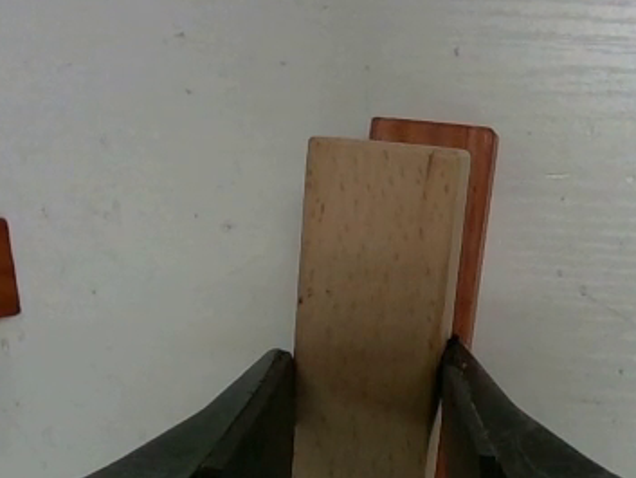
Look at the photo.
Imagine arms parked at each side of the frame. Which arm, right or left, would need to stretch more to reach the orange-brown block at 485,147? left
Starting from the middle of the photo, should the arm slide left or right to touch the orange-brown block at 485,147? right
